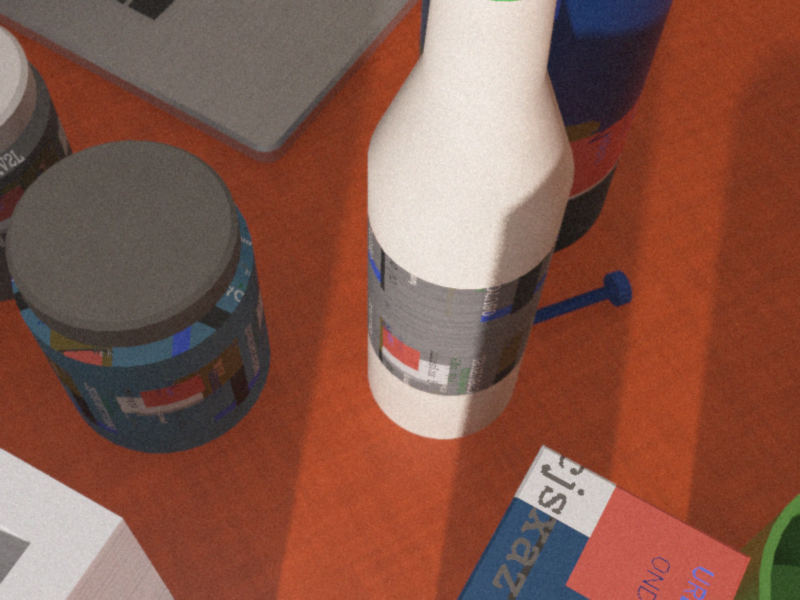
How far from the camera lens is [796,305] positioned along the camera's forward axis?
44.2 cm

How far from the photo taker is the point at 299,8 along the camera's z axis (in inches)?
19.85

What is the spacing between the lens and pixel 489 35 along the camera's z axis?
0.24 meters

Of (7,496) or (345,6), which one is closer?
(7,496)

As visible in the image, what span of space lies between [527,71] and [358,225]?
0.21 meters

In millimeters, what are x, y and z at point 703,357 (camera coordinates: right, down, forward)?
(125, 24, 429)

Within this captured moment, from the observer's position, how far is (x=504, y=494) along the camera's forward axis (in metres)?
0.40

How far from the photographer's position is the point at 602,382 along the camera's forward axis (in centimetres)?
42.2

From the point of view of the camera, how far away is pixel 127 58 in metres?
0.48

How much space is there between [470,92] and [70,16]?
31.0cm

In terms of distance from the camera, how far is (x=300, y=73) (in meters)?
0.48

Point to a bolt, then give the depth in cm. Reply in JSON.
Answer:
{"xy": [609, 290], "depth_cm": 43.2}

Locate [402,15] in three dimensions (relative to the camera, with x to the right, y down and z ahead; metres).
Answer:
(0.001, -0.140, 0.514)

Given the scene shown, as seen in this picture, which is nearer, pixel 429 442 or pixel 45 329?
pixel 45 329

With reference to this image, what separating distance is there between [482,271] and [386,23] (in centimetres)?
24.0

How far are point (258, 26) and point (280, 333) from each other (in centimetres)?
16.1

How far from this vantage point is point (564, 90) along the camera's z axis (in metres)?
0.36

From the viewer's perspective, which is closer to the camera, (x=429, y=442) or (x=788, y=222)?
(x=429, y=442)
